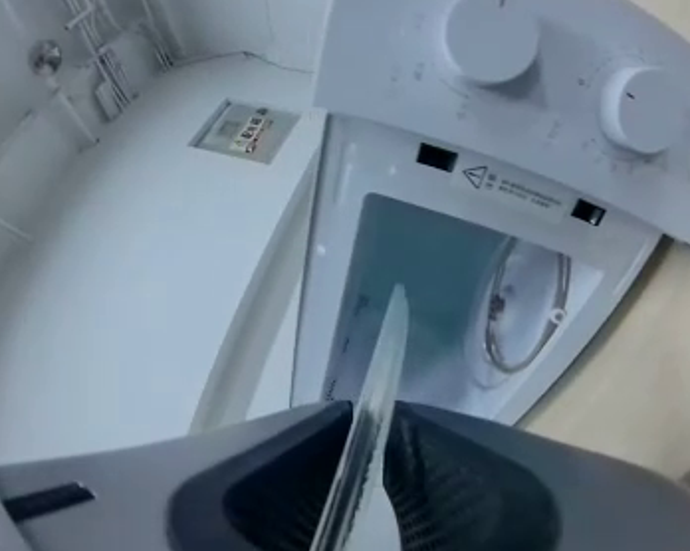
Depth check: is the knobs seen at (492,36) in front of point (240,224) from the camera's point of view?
Yes

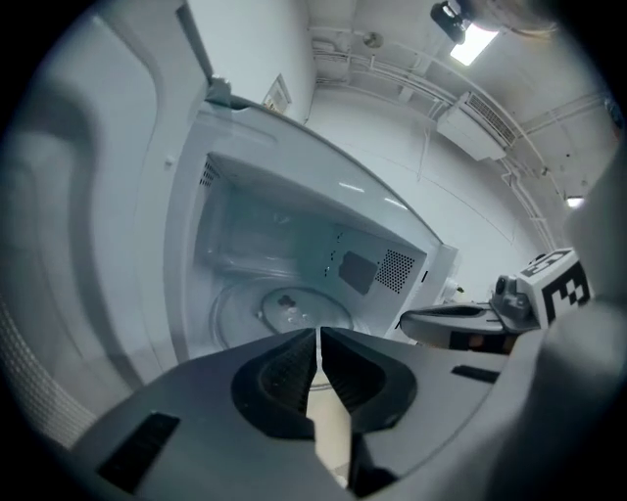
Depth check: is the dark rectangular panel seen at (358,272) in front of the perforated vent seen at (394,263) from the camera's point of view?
No

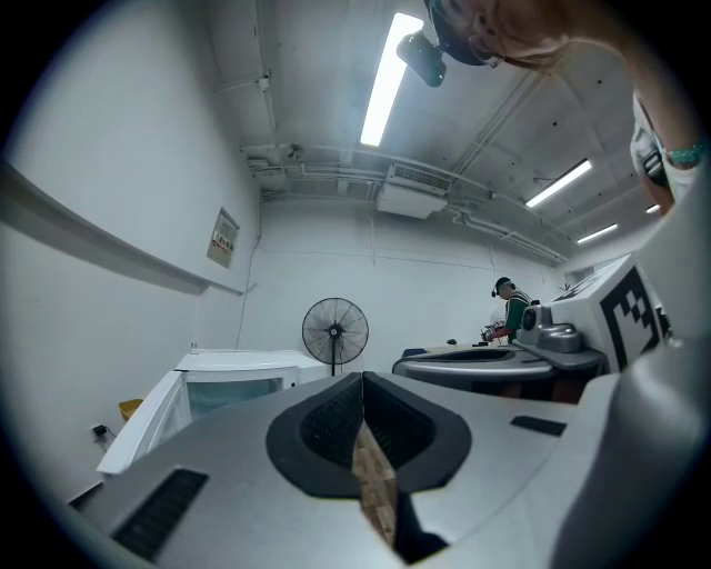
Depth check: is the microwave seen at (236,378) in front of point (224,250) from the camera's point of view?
Yes

